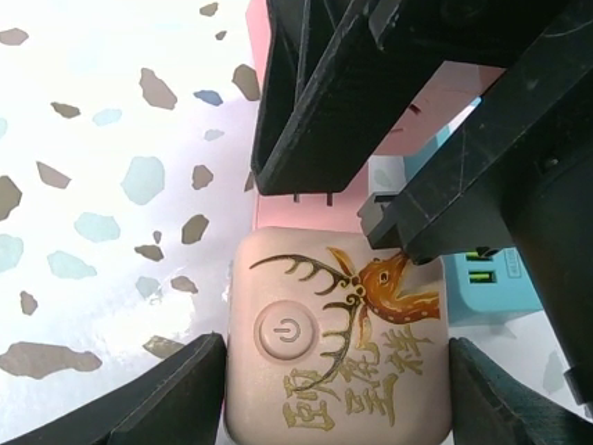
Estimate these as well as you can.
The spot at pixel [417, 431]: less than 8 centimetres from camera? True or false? False.
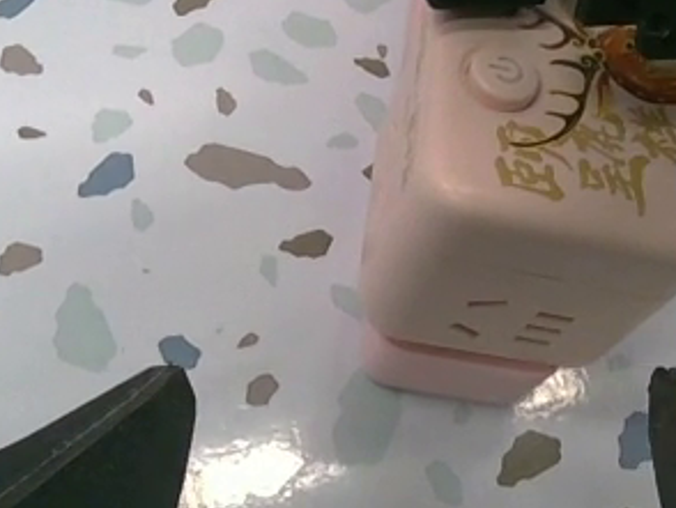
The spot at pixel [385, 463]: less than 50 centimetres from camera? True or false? True.
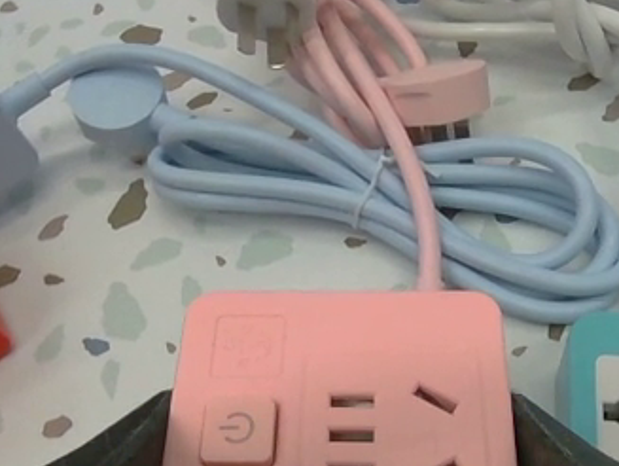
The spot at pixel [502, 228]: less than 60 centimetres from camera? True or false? True.
